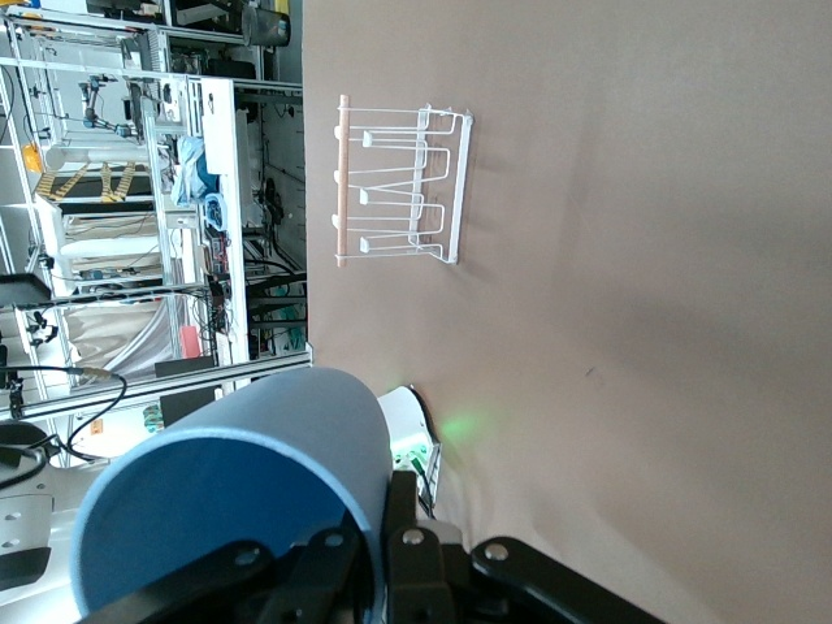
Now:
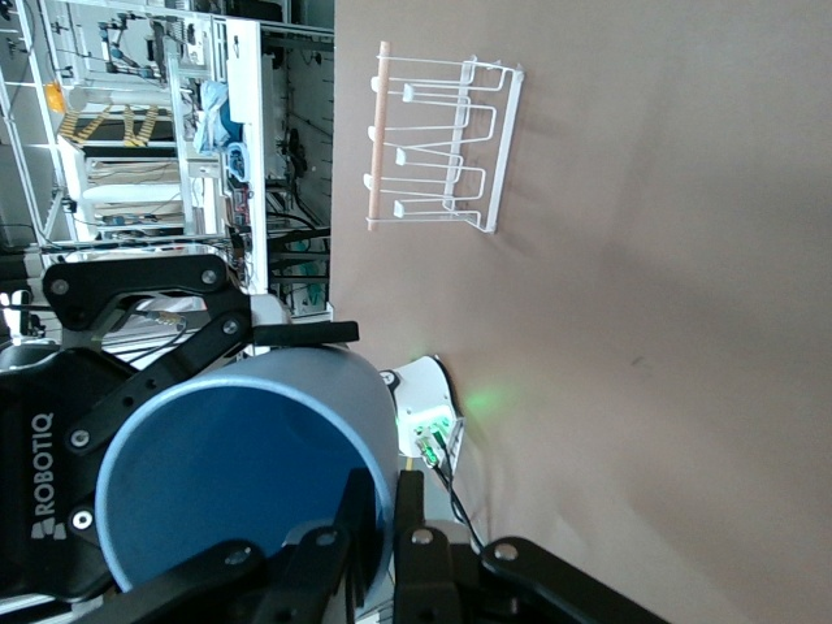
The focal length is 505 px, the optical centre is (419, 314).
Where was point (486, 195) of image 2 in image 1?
[447, 229]
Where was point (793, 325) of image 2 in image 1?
[715, 327]
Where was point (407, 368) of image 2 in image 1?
[385, 398]
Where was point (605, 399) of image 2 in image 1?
[565, 412]
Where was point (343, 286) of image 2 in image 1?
[321, 325]
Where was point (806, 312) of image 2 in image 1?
[724, 314]
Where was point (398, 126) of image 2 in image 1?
[361, 170]
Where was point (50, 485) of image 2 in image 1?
moved
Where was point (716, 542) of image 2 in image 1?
[674, 538]
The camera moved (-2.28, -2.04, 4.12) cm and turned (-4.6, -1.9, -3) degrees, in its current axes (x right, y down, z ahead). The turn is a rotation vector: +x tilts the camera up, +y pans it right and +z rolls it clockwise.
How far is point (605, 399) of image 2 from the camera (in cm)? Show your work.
Match in image 1: (565, 412)
Lens distortion: small
With the camera's turn undone = (565, 412) rotated by (4.6, 1.9, 3) degrees = (577, 379)
Disparity in x = 577 − 605 = -28 px
Pixels from centre = 577 − 419 = 158 px
Depth = (focal length × move right − pixels from centre × move ahead) / disparity = (505 × (-2.28) − 158 × 4.12) / (-28) = (-1151.4 − 650.96) / (-28) = -1802.36 / (-28) = 64.4 cm
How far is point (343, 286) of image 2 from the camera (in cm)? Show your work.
Match in image 1: (321, 325)
Lens distortion: small
With the camera's turn undone = (321, 325) rotated by (4.6, 1.9, 3) degrees = (339, 280)
Disparity in y = 280 − 286 = -6 px, too small to triangulate
Depth ≈ 150.7 cm
